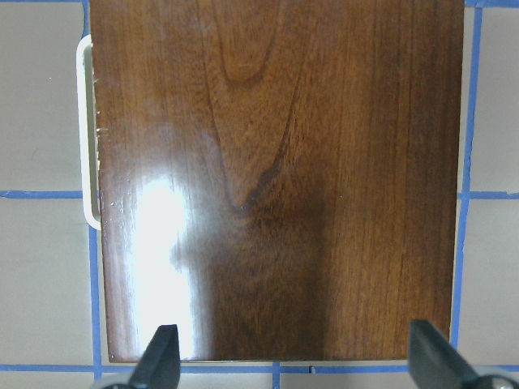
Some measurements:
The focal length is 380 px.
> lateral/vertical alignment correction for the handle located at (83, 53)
Correction is 161 mm to the left and 158 mm up.
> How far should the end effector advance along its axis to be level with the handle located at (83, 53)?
About 169 mm, forward only.
